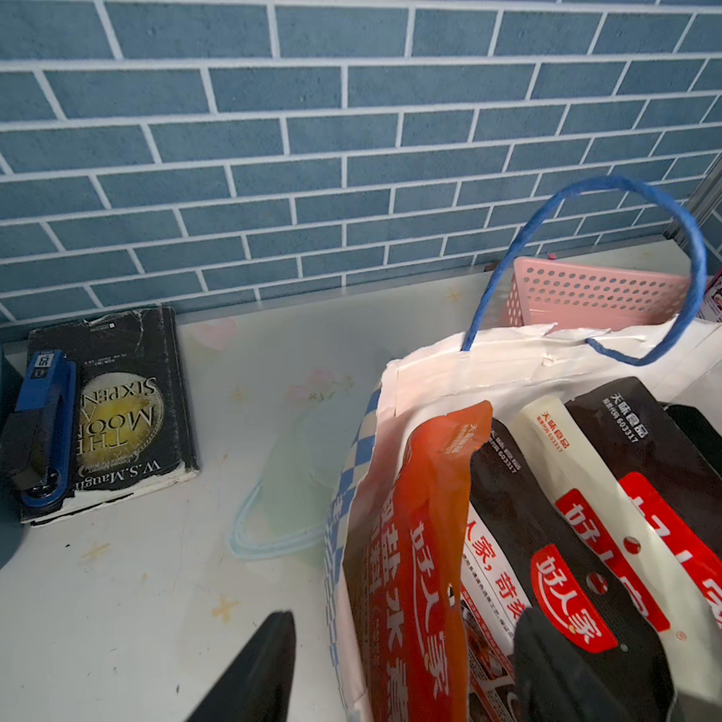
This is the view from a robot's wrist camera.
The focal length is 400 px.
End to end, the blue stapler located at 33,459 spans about 14.7 cm.
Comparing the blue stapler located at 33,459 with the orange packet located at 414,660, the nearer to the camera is the orange packet.
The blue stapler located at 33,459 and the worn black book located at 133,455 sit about 7.7 cm from each other.
